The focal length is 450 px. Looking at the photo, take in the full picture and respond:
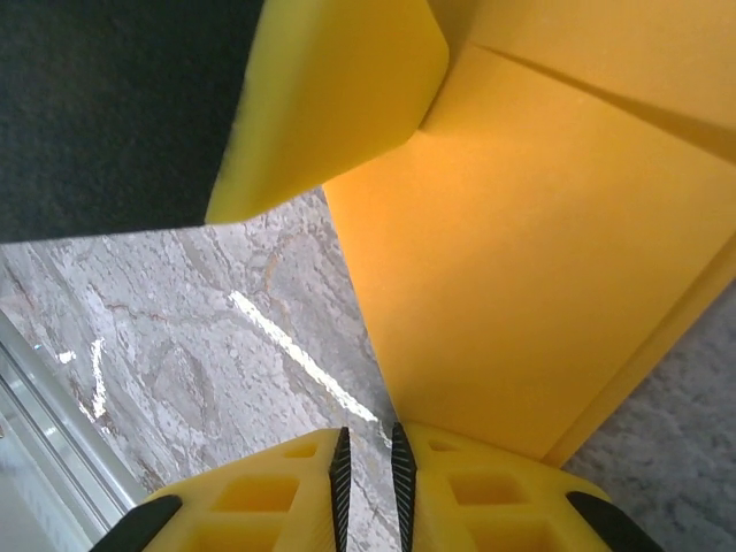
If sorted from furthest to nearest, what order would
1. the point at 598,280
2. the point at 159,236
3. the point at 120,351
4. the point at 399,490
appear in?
the point at 120,351 → the point at 159,236 → the point at 399,490 → the point at 598,280

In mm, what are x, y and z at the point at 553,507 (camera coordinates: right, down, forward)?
(25, 31, 60)

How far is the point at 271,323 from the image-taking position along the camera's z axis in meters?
0.109

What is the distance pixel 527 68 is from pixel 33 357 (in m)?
0.252

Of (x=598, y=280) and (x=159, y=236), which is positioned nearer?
(x=598, y=280)

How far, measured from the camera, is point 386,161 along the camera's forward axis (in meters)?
0.078

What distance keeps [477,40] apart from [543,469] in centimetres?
6.6

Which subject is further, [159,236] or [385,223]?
[159,236]

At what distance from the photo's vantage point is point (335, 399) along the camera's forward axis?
0.103 metres

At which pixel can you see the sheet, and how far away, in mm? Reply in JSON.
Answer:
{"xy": [518, 253], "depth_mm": 70}

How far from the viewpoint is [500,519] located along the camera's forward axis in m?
0.058

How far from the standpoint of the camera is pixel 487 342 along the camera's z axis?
7.6 cm

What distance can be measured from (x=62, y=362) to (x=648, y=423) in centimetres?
22.1

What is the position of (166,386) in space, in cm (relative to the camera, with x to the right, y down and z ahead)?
(-6.7, 3.7, 14.8)

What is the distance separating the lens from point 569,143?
62 mm

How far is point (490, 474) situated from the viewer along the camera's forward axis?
71 mm

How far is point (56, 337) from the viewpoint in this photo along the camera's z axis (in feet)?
0.636
